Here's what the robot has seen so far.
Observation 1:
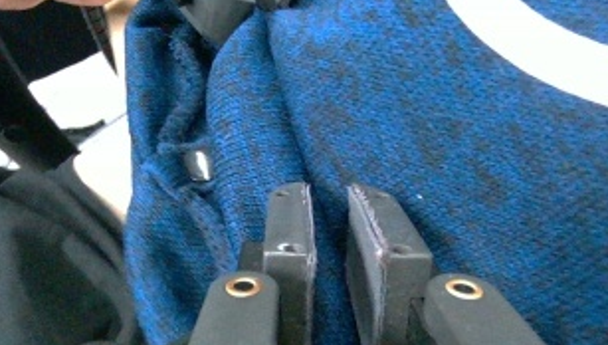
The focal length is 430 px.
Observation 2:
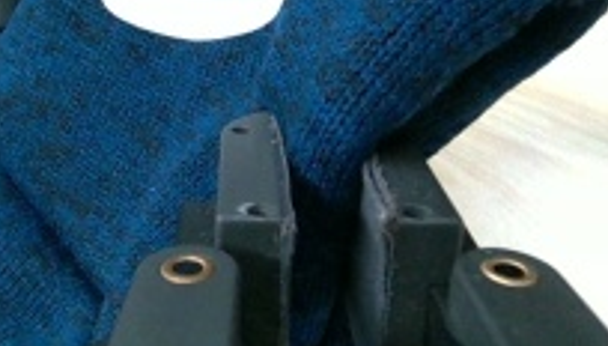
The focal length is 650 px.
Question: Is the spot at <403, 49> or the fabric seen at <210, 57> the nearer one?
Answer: The spot at <403, 49>

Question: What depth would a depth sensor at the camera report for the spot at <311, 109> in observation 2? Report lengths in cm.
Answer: ~9.2cm

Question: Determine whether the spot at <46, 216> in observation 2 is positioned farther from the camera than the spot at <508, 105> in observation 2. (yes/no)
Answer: No

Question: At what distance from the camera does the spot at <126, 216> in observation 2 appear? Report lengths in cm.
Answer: ~14.4cm

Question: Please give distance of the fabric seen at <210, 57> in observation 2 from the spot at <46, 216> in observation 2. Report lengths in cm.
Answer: ~6.3cm

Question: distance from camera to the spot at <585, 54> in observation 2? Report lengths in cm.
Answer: ~33.4cm

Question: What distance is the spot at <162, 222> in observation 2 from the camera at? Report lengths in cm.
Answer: ~12.9cm

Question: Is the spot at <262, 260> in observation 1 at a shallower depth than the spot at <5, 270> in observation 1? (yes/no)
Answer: Yes

